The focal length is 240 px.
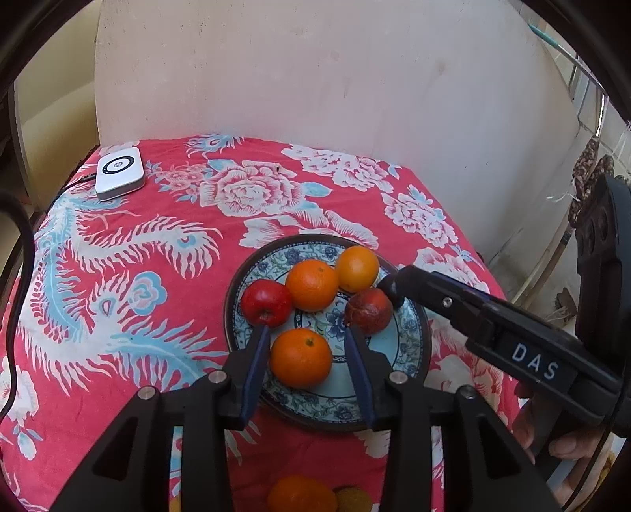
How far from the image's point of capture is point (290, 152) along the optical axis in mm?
322

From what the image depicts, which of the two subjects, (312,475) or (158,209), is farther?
(158,209)

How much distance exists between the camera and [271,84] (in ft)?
0.84

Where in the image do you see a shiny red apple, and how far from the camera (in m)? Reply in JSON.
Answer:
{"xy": [266, 303], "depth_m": 0.132}

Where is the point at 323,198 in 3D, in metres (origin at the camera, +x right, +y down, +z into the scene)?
(0.021, -0.081, 0.266)

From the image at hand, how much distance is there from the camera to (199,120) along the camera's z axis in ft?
0.89

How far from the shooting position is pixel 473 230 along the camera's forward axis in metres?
0.65

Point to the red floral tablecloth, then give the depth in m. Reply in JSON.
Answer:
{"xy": [157, 236], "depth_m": 0.174}

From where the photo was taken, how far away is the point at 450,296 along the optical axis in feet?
0.34

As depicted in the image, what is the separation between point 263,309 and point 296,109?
30.2 centimetres

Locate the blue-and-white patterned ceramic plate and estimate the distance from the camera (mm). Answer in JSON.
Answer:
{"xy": [410, 327], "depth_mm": 172}

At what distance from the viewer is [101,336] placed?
0.370 ft

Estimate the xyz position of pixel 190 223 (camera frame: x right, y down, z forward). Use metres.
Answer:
(-0.099, -0.040, 0.192)

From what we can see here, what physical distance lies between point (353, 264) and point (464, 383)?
14.3 cm

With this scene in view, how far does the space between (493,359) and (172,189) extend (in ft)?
0.91

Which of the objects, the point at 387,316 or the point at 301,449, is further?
the point at 387,316

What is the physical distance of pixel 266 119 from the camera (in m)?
0.30

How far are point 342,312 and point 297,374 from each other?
0.07 m

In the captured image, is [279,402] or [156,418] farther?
[279,402]

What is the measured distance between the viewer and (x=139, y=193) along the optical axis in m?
0.20
